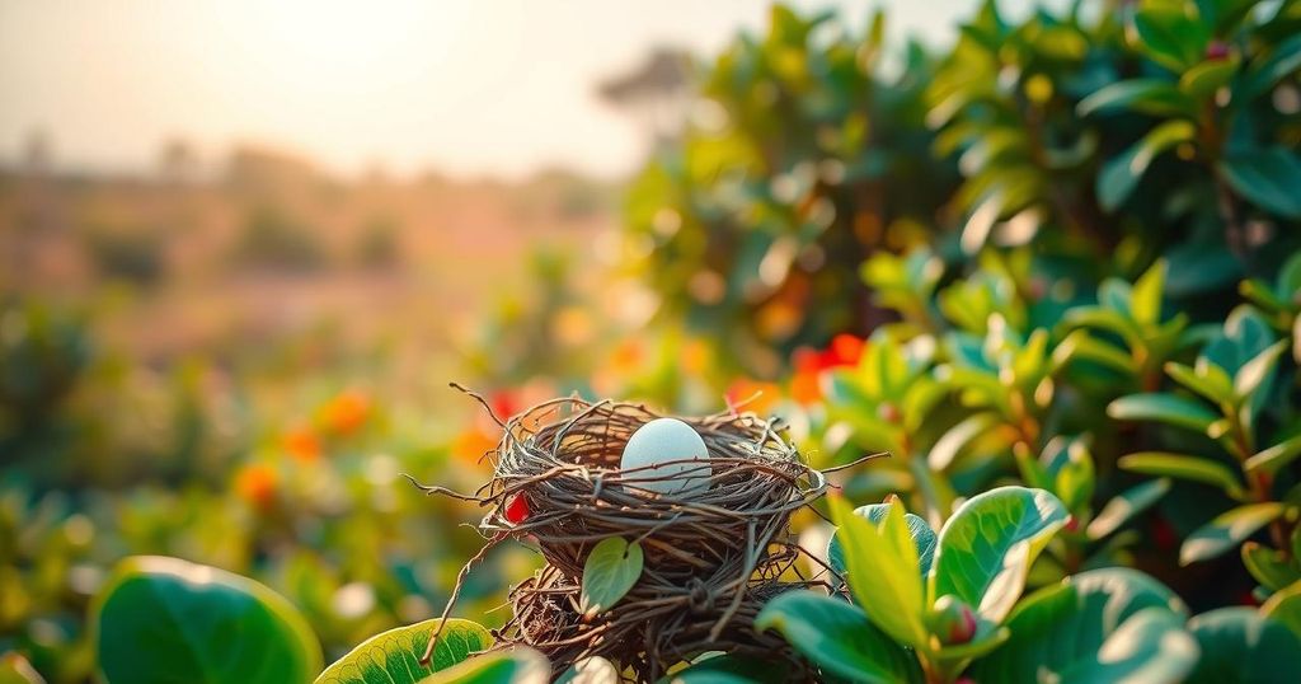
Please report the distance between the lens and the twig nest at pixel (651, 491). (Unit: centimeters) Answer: 27.3 centimeters
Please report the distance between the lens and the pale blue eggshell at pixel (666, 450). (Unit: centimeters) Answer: 29.8 centimeters
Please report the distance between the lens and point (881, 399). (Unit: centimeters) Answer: 43.5 centimeters
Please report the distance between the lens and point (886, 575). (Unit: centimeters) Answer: 22.7 centimeters
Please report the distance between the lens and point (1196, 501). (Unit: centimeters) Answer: 43.2 centimeters
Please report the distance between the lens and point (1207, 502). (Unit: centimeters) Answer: 43.1 centimeters
